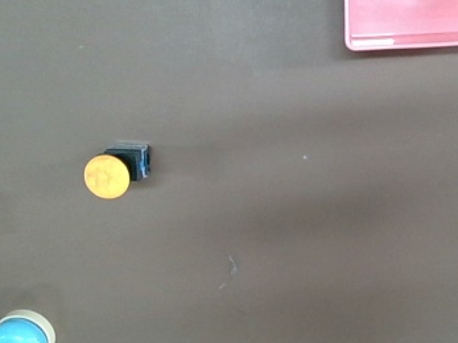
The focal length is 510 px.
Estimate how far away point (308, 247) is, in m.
0.54
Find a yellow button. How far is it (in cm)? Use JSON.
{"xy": [107, 173], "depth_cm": 44.1}
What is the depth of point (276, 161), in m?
0.52
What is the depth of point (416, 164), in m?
0.52
